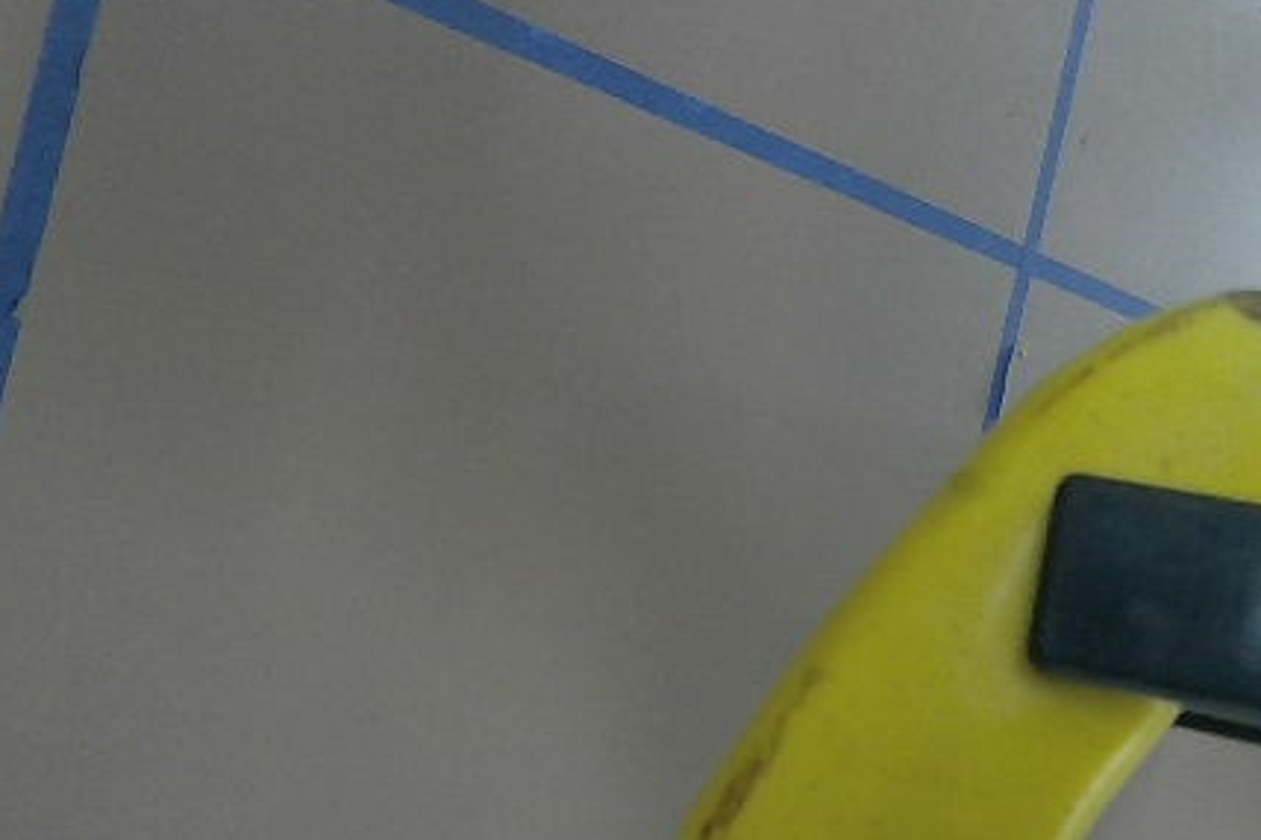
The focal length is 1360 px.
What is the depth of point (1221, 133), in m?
0.66
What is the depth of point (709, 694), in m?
0.48
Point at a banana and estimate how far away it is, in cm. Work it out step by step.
Pixel: (909, 794)
Endpoints: (839, 608), (1112, 797)
Size in the image = √((1112 − 839)² + (797 − 608)²) = 332 px
Physical size ≈ 3.5 cm
Distance from the camera = focal length × physical size / size in the image = 1360 × 3.5 / 332 = 14.3 cm
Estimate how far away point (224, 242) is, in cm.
33.8
